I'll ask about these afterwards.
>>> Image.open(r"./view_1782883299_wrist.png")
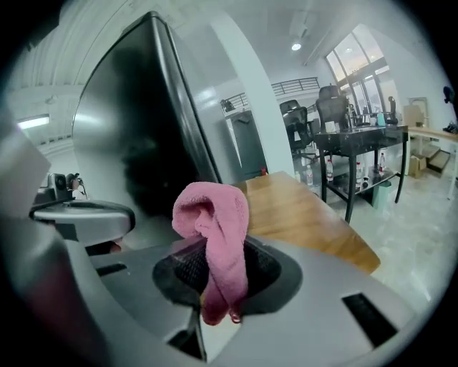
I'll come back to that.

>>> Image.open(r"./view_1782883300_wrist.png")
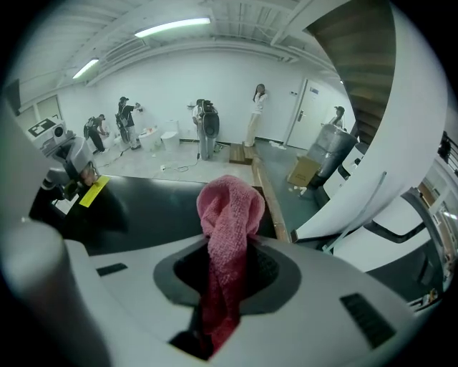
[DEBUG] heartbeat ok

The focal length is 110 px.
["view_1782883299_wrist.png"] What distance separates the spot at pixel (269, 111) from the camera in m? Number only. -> 0.7
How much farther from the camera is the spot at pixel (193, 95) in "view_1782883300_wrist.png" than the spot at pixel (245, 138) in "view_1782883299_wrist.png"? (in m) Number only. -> 1.0
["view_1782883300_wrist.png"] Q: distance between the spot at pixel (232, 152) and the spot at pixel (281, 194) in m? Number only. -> 1.7
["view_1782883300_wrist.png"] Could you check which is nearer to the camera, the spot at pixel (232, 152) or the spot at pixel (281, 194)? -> spot at pixel (281, 194)
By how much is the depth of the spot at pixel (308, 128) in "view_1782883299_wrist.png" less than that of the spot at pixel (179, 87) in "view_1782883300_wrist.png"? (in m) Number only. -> 0.7
